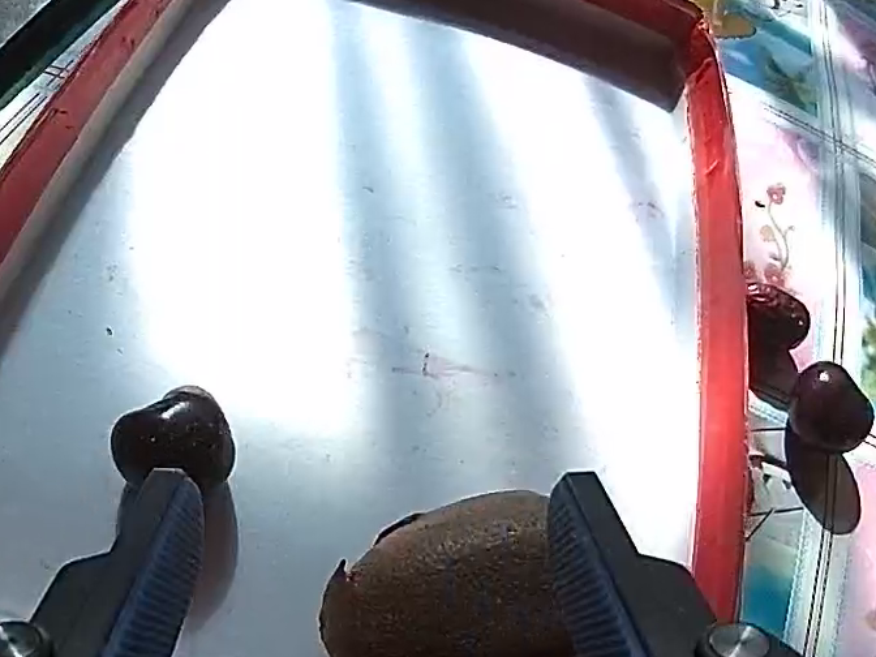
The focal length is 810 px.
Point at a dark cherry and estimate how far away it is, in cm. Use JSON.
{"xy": [184, 430], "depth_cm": 17.0}
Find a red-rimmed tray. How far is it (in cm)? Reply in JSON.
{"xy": [386, 171], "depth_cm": 25.5}
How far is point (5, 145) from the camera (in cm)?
23.6
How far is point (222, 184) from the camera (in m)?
0.240
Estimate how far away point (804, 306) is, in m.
0.240
